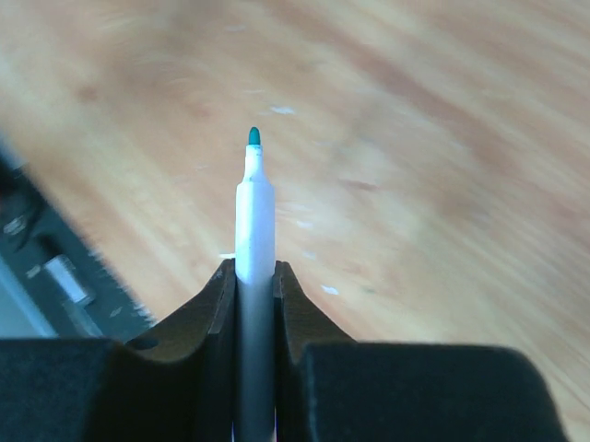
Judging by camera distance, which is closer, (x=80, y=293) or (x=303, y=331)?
(x=303, y=331)

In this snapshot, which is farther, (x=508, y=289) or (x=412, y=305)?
(x=412, y=305)

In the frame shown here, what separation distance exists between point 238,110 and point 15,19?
0.283 meters

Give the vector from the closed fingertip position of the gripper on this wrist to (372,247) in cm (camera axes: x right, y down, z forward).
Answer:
(6.2, -0.2, 10.3)

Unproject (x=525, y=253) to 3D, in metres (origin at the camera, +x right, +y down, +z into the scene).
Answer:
(0.123, 0.017, 0.218)

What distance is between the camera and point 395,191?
9.55 inches

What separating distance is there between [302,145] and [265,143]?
29 mm

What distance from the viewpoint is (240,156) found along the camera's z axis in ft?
0.934

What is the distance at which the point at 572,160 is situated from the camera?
0.205 m

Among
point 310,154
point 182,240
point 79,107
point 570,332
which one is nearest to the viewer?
point 570,332

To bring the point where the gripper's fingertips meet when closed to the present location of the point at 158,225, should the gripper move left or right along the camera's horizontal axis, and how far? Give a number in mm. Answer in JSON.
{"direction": "left", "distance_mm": 100}

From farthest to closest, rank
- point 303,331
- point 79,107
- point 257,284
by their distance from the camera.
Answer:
point 79,107, point 257,284, point 303,331

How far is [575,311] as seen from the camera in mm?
211

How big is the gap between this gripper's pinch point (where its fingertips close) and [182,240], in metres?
0.184

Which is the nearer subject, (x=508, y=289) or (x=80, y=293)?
(x=508, y=289)

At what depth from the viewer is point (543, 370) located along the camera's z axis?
0.723 feet

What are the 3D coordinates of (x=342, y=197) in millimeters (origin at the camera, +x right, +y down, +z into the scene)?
(30, -15, 257)

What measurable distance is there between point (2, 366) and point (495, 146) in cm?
23.5

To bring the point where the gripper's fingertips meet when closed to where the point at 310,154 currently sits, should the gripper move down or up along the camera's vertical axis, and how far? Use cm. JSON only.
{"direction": "up", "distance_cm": 6.3}

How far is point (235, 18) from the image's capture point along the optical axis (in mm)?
274

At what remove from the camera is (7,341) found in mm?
33

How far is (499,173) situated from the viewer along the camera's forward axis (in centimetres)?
21.9

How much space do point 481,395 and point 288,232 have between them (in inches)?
9.62

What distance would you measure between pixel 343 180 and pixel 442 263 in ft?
0.254

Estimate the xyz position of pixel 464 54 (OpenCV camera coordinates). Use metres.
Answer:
(0.092, -0.091, 0.219)

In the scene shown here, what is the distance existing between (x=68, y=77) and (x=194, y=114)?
0.497ft

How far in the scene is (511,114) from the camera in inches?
8.41
